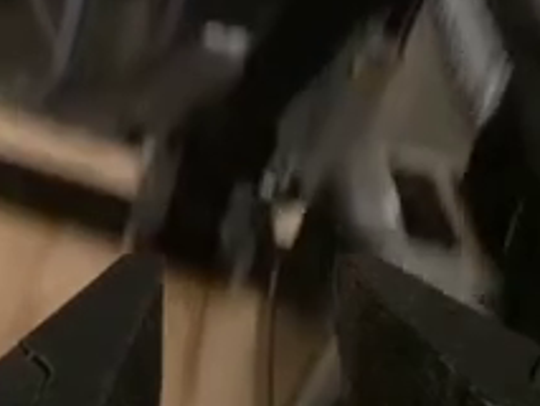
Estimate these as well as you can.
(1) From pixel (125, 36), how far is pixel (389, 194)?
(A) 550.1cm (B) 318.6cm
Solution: B
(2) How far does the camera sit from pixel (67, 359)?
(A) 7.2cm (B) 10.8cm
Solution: A
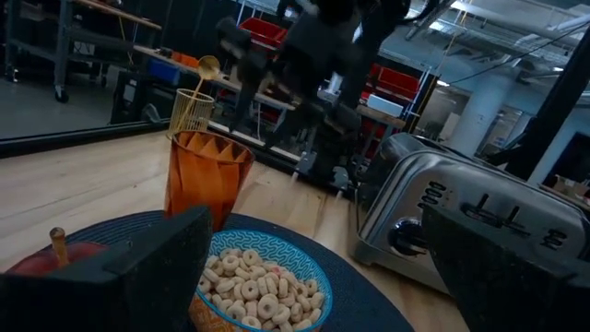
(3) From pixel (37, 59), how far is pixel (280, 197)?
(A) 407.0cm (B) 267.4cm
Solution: A
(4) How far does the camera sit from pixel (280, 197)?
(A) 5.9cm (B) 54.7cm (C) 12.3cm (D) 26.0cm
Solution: B
